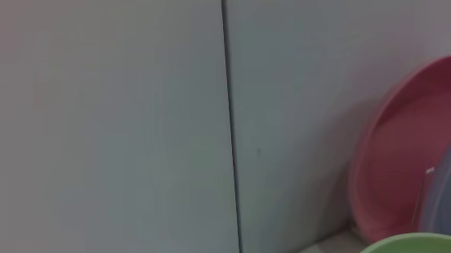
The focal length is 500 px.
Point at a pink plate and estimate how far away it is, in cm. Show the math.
Location: (402, 166)
Edge pixels: (366, 238), (439, 58)
Span in the image = sqrt((439 - 366)^2 + (238 - 58)^2) = 194 px
Physical span ≈ 16.8 cm
Depth = focal length * physical span / span in the image = 500 * 16.8 / 194 = 43.3 cm
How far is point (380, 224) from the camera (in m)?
0.46
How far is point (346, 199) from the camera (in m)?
0.53
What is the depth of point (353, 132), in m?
0.49
